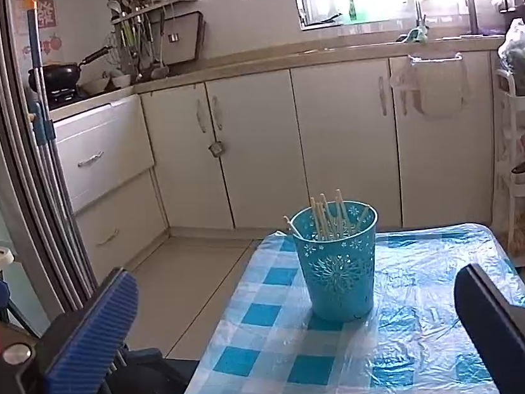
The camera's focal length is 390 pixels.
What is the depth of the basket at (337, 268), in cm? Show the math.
Actual span ≈ 11.0 cm
Edges: (299, 259), (374, 263)
Span in the image = sqrt((374 - 299)^2 + (263 - 259)^2) = 75 px
Depth = focal length * actual span / span in the image = 390 * 11.0 / 75 = 57.2 cm
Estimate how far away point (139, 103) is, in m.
1.627
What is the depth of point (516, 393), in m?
0.068
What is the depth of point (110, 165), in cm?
144.6
